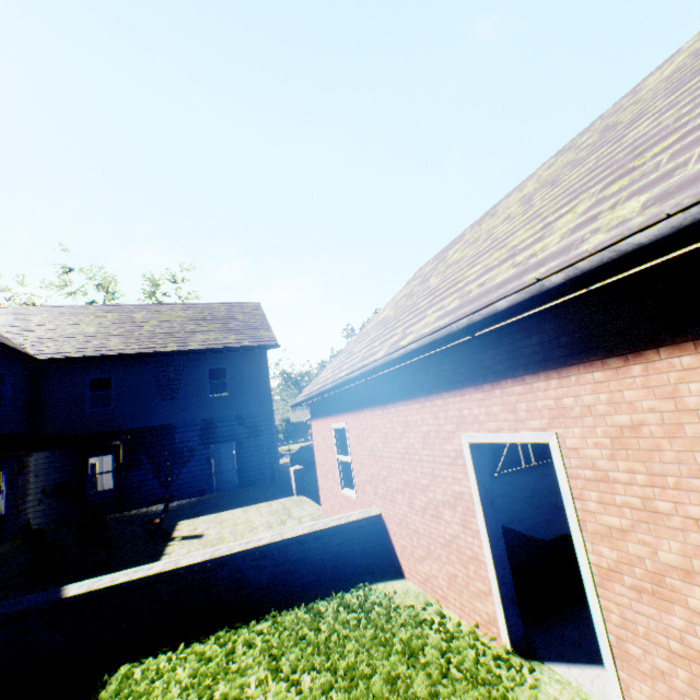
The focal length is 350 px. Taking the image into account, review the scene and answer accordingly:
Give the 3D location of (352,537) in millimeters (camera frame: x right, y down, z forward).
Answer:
(47, 3220, 6008)

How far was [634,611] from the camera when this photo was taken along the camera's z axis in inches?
96.3

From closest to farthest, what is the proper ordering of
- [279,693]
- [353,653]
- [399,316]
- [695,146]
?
[695,146], [279,693], [353,653], [399,316]

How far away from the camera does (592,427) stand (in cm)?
263

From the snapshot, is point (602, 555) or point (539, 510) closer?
point (602, 555)

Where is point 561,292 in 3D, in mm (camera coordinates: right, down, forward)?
(1438, -390, 2379)

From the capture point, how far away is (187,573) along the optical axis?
5.09 metres

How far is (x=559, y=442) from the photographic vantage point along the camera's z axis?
2.89 metres

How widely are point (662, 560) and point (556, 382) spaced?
1.30 m

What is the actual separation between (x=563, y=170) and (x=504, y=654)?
21.7 feet

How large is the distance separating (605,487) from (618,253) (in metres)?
1.70

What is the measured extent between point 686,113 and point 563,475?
3266 millimetres

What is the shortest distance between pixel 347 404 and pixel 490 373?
14.1 ft

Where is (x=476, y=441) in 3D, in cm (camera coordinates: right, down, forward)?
(137, 99, 381)

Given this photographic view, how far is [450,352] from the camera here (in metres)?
4.14

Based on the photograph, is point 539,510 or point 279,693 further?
point 539,510

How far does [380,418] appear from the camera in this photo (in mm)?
6039

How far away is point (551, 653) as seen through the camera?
11.7ft

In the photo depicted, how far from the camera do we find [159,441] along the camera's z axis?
53.1 feet

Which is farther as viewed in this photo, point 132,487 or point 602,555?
point 132,487

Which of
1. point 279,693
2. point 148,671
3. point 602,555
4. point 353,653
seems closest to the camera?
point 602,555

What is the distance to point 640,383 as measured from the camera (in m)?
2.31

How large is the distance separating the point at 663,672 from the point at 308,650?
326 centimetres
